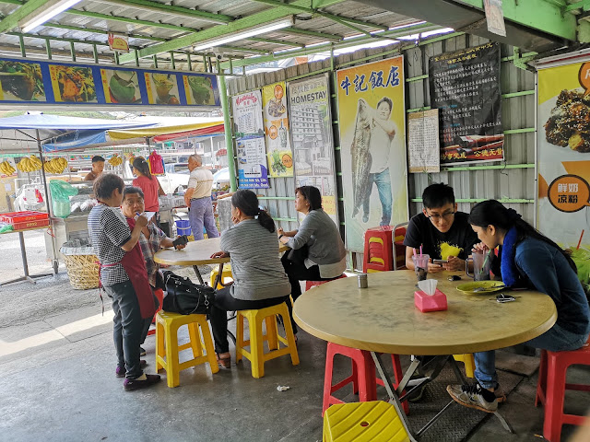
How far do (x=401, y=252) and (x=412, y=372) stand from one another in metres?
2.26

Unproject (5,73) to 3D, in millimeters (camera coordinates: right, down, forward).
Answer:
(-2713, -1389, 4266)

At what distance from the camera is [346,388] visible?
10.2 ft

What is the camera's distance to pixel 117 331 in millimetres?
3490

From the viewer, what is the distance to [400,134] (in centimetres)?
521

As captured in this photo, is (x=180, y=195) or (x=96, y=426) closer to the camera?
(x=96, y=426)

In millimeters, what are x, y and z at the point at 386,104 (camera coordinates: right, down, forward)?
(1067, -1357, 5289)

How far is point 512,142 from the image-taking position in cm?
442

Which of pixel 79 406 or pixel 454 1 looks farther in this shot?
pixel 79 406

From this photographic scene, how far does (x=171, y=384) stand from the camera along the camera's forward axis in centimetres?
330

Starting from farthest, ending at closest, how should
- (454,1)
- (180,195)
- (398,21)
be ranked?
(180,195)
(398,21)
(454,1)

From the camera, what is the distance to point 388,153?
5.36m

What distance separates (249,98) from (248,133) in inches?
21.0

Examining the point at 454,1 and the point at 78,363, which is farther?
the point at 78,363

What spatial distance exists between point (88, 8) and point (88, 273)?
363 cm

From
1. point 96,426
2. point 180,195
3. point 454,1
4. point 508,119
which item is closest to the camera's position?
point 454,1

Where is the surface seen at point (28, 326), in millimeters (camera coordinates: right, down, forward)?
(-2954, 1169, 5031)

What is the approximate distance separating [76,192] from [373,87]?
4.80 metres

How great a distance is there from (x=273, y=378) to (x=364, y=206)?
9.66 feet

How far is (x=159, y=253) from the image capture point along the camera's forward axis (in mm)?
3941

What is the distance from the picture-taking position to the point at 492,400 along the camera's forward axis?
2533mm

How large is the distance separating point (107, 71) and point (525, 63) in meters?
4.18

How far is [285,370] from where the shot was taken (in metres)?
3.44
